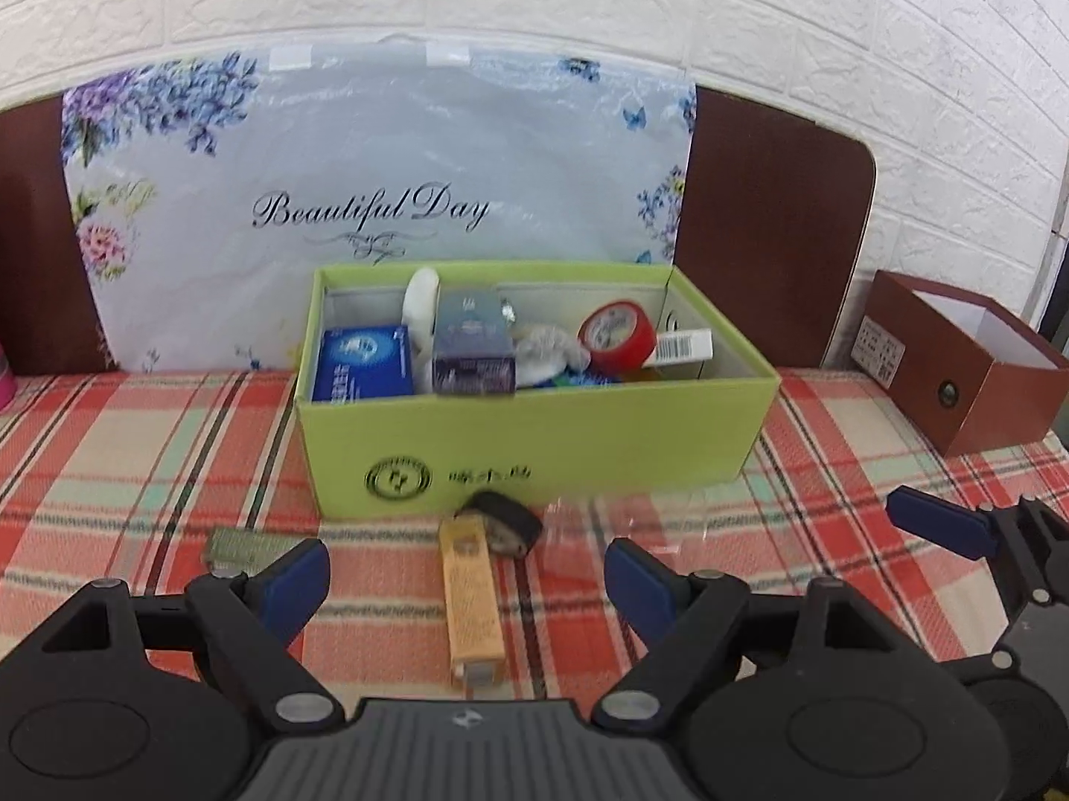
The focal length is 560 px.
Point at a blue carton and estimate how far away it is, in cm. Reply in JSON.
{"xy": [362, 374], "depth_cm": 31.5}
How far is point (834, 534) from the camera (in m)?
0.314
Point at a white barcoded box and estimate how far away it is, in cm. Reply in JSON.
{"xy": [683, 348], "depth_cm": 33.5}
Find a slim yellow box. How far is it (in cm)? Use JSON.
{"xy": [470, 601], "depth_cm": 24.2}
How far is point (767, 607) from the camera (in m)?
0.086
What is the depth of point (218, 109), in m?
0.316
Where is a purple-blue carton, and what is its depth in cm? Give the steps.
Position in the image: (474, 348)
Endpoints: (433, 341), (512, 341)
Span in the image = 512 - 433 = 79 px
Actual span ≈ 3.8 cm
Distance from the camera = focal length * actual span / span in the image = 560 * 3.8 / 79 = 26.9 cm
